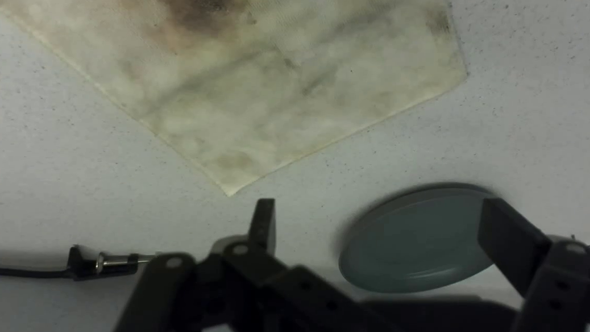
lens-to-towel at (x=280, y=88) distance (cm) = 35.9
pixel (x=262, y=122) or pixel (x=550, y=275) in front = pixel (x=550, y=275)
pixel (x=90, y=97) depth (from camera) (cm) = 35.2
viewer distance to pixel (x=511, y=115) (cm) = 41.3
pixel (x=60, y=172) z distance from camera (cm) = 42.1
closer one (pixel (x=80, y=271), pixel (x=213, y=294)) = pixel (x=213, y=294)
spatial distance the towel at (x=280, y=88) to pixel (x=213, y=294) (cm) = 27.0
pixel (x=262, y=122) ↔ pixel (x=80, y=271) distance (cm) = 34.2
